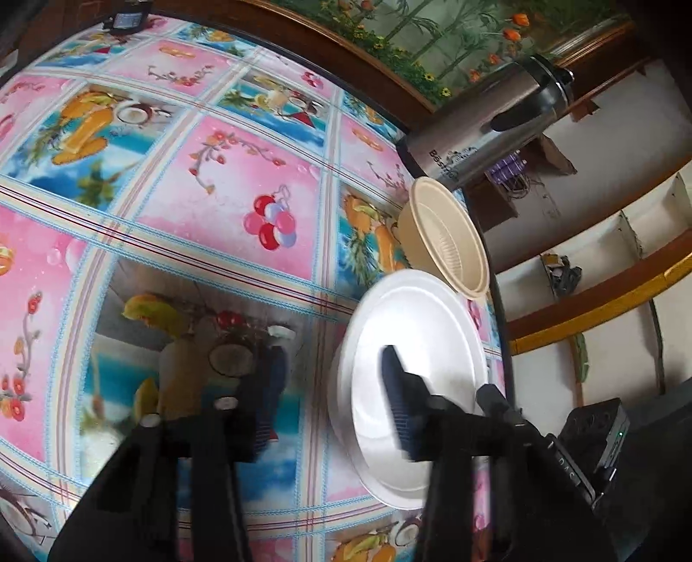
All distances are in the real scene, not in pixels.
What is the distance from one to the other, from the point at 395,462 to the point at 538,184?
68.91 inches

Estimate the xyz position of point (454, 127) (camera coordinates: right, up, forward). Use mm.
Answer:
(171, 218, 300)

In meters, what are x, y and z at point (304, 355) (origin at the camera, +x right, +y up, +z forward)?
(-0.017, -0.044, 0.159)

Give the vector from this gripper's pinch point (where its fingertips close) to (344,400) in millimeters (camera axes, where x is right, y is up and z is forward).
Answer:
(5, -16, -23)

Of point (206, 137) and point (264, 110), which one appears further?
point (264, 110)

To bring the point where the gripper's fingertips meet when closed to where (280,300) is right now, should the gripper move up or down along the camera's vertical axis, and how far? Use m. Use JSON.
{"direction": "up", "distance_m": 0.024}

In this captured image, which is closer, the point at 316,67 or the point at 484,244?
the point at 316,67

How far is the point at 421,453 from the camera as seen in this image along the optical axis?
7.4cm

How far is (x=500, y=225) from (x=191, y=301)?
1729mm

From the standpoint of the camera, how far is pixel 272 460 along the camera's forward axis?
121mm

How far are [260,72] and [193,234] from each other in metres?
0.265

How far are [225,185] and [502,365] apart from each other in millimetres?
424

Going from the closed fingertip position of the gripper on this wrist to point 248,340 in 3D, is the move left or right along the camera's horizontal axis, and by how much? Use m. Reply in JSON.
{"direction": "left", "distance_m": 0.047}

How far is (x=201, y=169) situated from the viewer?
0.161 m

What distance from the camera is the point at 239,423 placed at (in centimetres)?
7.3

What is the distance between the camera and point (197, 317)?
12.9 centimetres

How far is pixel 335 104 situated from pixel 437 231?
0.762ft

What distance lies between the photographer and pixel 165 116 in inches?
6.12

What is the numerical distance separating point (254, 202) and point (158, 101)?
0.143m

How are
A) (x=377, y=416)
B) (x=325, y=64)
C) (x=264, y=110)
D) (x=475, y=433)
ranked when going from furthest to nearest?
(x=325, y=64) → (x=264, y=110) → (x=377, y=416) → (x=475, y=433)

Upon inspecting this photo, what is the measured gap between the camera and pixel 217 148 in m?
0.176

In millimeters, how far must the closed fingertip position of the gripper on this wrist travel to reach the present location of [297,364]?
34

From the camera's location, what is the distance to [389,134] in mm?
393

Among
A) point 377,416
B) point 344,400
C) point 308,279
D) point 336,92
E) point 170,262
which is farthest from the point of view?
point 336,92

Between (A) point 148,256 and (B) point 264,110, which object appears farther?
(B) point 264,110

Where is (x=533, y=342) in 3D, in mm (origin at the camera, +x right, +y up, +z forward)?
(952, -283, 980)

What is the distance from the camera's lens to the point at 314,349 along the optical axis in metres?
0.165
